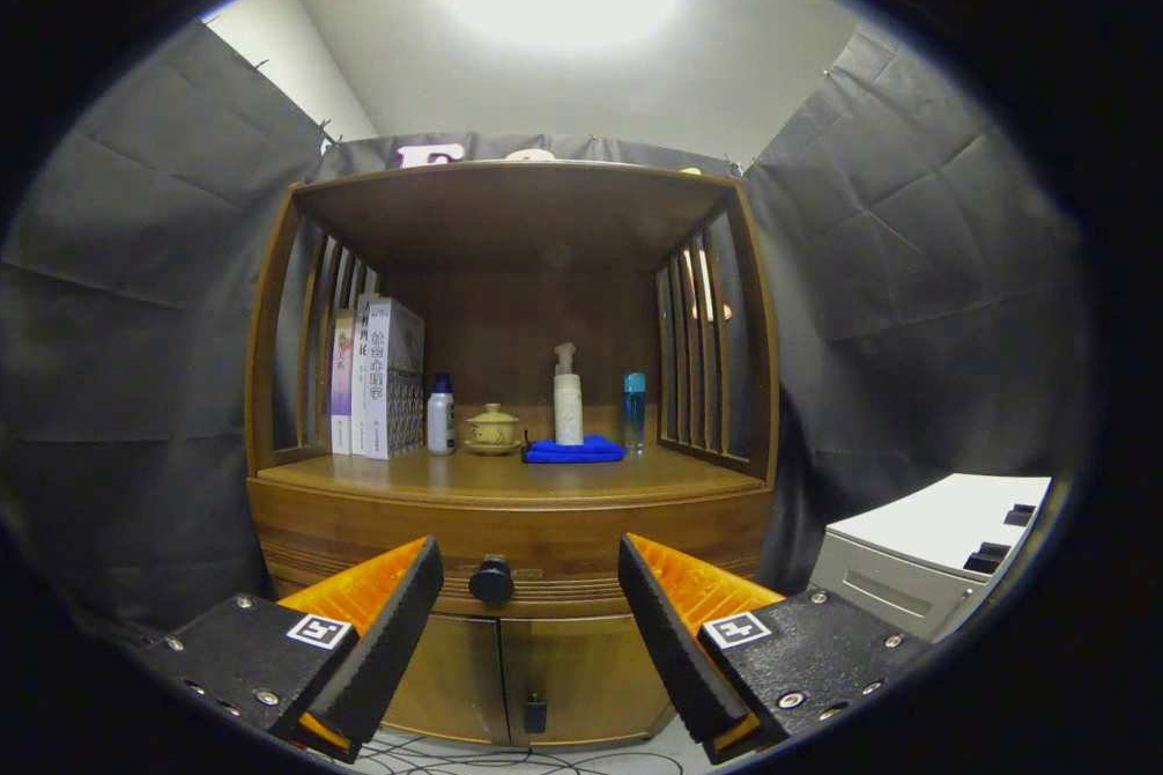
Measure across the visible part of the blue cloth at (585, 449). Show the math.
True size ≈ 13.1 cm
Edge pixels: (525, 451), (621, 448)
Apparent size = sqrt((621 - 525)^2 + (451 - 448)^2) = 96 px
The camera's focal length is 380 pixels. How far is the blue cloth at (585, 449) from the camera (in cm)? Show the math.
Depth = focal length * true size / apparent size = 380 * 13.1 / 96 = 51.9 cm
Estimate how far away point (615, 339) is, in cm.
68.4
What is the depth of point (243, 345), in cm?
81.2
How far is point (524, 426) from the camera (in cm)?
66.9
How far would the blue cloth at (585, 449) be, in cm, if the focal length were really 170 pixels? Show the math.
Depth = focal length * true size / apparent size = 170 * 13.1 / 96 = 23.2 cm
